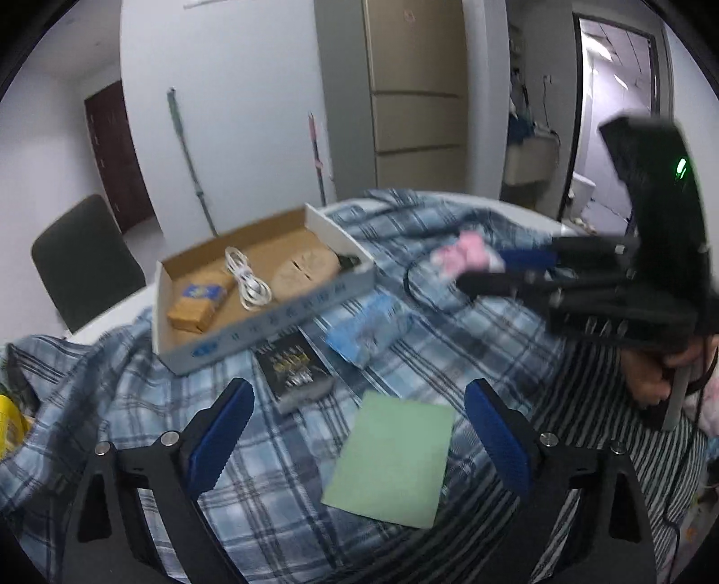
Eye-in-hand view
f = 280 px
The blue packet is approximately 39 mm in width.
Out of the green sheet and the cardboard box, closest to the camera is the green sheet.
